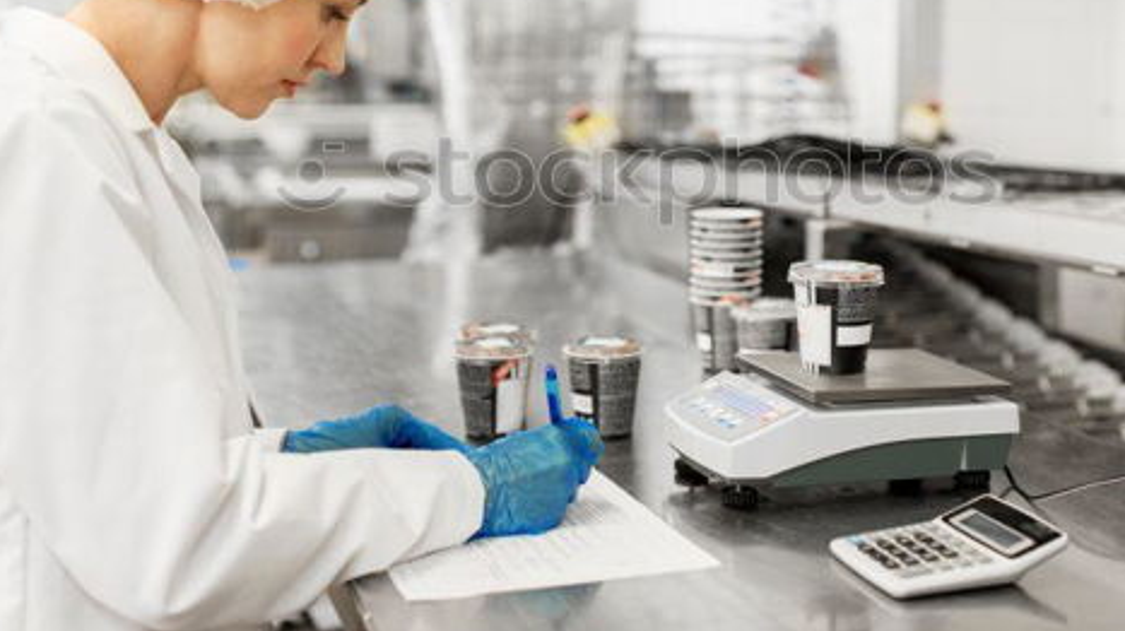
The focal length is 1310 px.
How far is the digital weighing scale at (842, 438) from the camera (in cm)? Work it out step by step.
Endpoints: (664, 431), (1020, 425)
True size ≈ 39.2 cm
Apparent size = sqrt((1020 - 664)^2 + (431 - 425)^2) = 356 px
Distance from the camera = focal length * true size / apparent size = 1310 * 39.2 / 356 = 144.2 cm
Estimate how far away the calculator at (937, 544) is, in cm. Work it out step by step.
Endpoints: (859, 579), (1049, 522)
True size ≈ 18.9 cm
Apparent size = sqrt((1049 - 859)^2 + (579 - 522)^2) = 198 px
Distance from the camera = focal length * true size / apparent size = 1310 * 18.9 / 198 = 125.0 cm
